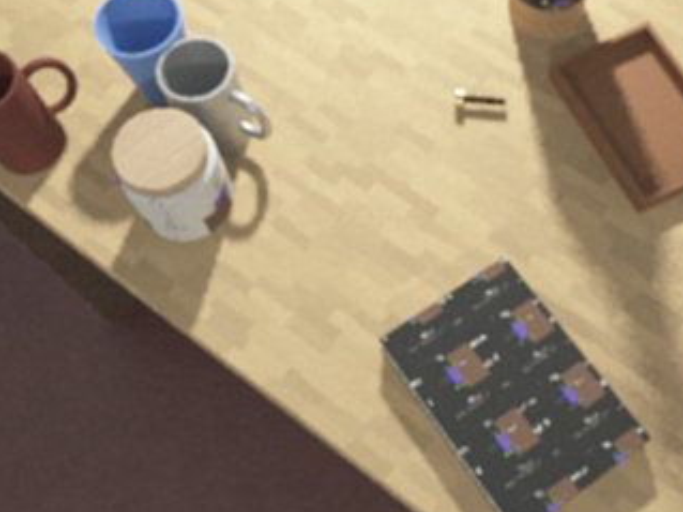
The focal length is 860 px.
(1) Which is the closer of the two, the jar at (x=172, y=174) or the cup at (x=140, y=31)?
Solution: The jar
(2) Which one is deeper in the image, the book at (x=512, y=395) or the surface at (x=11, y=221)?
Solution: The surface at (x=11, y=221)
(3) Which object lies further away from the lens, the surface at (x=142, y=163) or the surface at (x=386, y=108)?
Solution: The surface at (x=386, y=108)
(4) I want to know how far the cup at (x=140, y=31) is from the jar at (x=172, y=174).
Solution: Roughly 19.6 centimetres
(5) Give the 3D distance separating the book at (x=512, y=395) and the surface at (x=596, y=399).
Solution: Roughly 6.6 centimetres
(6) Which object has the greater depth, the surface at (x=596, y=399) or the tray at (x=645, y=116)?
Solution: The tray at (x=645, y=116)
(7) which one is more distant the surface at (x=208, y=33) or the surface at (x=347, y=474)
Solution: The surface at (x=347, y=474)
